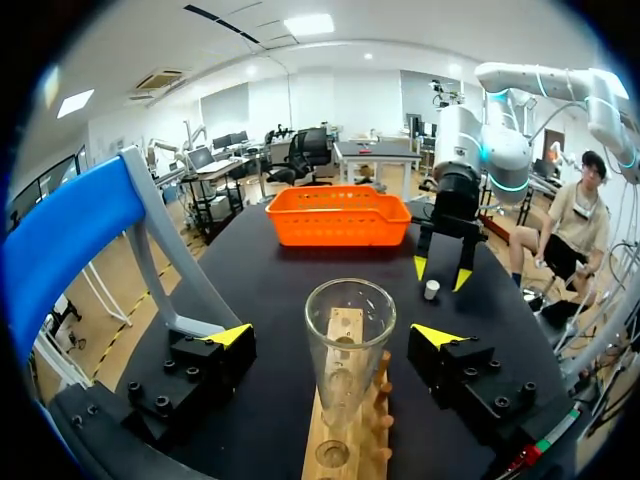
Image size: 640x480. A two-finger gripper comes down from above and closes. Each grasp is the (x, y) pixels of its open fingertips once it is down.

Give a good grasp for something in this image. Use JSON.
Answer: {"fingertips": [[418, 289], [441, 297]]}

